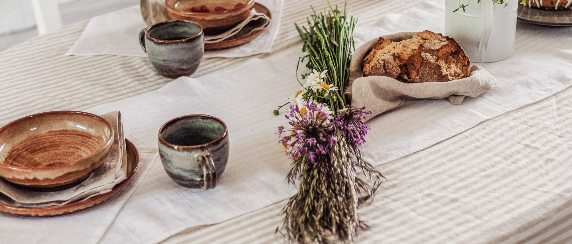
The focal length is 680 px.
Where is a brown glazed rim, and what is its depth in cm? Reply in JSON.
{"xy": [191, 146], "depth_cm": 85.1}
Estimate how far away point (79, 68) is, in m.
1.256
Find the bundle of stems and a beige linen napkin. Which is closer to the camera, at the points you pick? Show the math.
Bundle of stems: pixel (330, 49), depth ~ 116.1 cm
Beige linen napkin: pixel (402, 91), depth ~ 104.5 cm
Depths: 104.5 < 116.1
Closer to the camera: beige linen napkin
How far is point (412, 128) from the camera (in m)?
1.018
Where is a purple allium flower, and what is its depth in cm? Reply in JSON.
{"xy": [308, 130], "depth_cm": 90.9}
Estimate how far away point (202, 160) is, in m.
0.857
